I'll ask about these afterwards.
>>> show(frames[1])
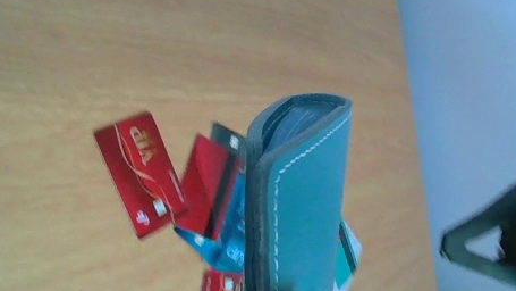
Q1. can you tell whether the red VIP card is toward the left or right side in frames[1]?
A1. left

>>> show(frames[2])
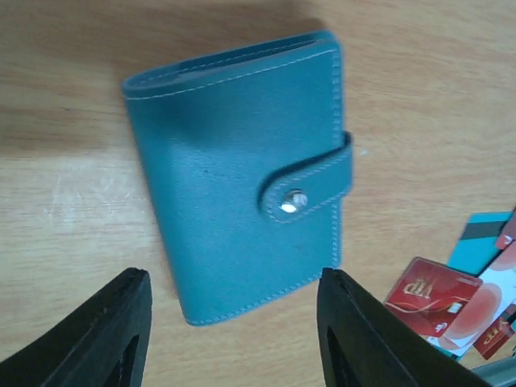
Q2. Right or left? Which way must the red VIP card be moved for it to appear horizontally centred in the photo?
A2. left

